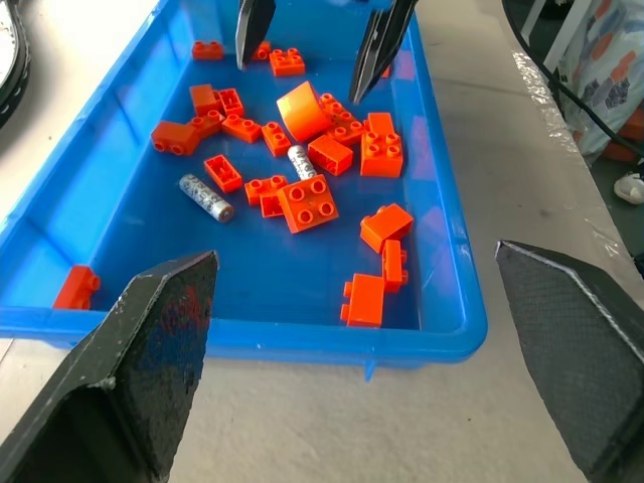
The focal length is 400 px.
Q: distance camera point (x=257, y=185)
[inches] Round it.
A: It's 11 inches away.
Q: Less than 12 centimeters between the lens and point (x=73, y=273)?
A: No
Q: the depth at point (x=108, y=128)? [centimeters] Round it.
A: Around 25 centimeters.
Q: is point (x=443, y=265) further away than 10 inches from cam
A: No
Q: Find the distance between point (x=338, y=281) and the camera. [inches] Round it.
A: I'd say 9 inches.
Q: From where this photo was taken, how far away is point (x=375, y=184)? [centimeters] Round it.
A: 28 centimeters from the camera.
